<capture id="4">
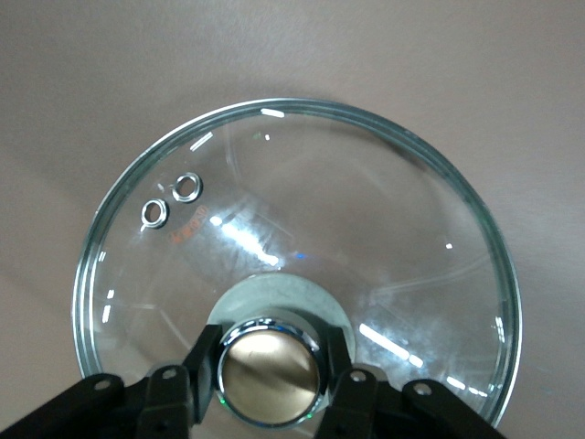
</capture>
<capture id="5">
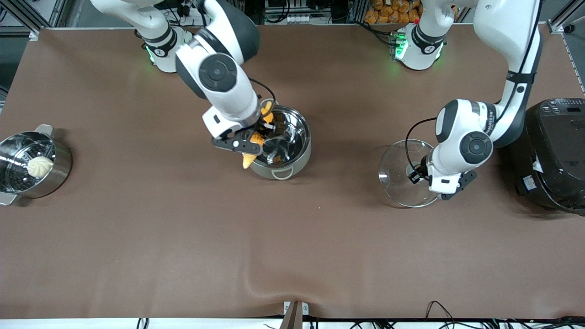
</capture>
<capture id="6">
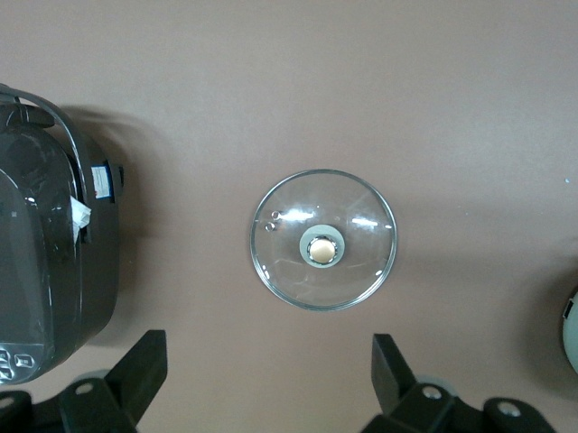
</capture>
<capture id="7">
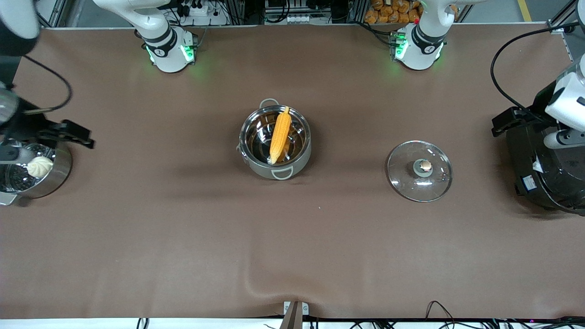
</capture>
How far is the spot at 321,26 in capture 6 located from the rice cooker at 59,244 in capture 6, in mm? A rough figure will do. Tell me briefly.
Close to 478 millimetres.
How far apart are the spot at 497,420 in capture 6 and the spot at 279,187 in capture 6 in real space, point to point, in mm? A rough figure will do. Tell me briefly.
I'd say 501 millimetres.
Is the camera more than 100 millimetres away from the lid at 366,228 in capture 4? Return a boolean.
true
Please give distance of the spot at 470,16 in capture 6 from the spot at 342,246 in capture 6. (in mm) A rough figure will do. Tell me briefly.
It comes to 396 millimetres.
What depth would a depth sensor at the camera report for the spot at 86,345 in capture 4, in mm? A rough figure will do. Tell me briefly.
190 millimetres, roughly.
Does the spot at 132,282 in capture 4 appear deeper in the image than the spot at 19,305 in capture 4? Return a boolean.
false
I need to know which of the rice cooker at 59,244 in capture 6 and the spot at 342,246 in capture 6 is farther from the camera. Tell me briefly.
I'd go with the spot at 342,246 in capture 6.
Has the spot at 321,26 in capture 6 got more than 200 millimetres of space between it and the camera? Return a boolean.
true
